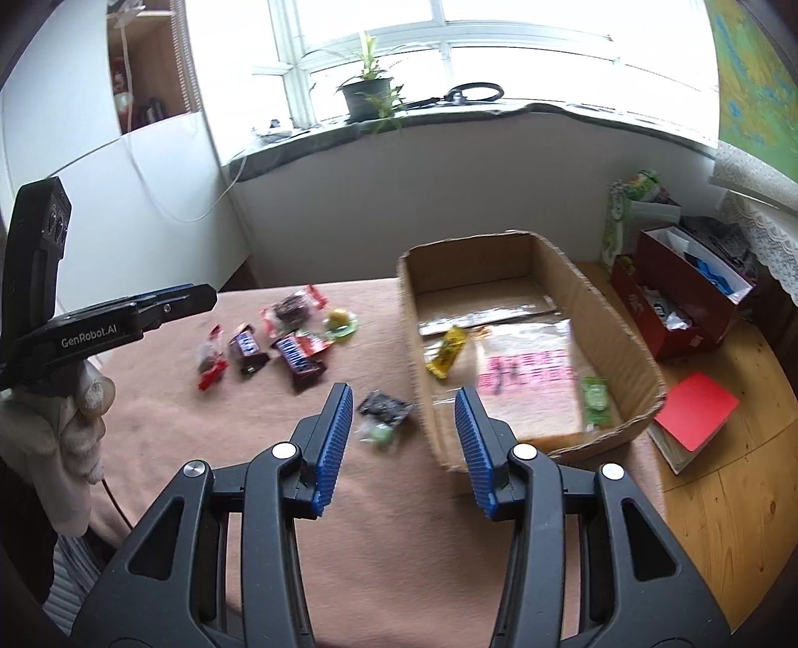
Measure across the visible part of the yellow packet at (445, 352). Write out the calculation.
Physical size ≈ 4.9 cm
Edge pixels: (433, 375), (460, 328)
Apparent size = √((460 - 433)² + (375 - 328)²) = 54 px
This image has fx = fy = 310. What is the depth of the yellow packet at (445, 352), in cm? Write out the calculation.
Distance = focal length · physical size / apparent size = 310 · 4.9 / 54 = 28.1 cm
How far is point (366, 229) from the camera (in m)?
0.839
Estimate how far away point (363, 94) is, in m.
0.640
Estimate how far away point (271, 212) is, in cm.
83.0
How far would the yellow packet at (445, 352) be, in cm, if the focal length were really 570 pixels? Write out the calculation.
Distance = focal length · physical size / apparent size = 570 · 4.9 / 54 = 51.7 cm
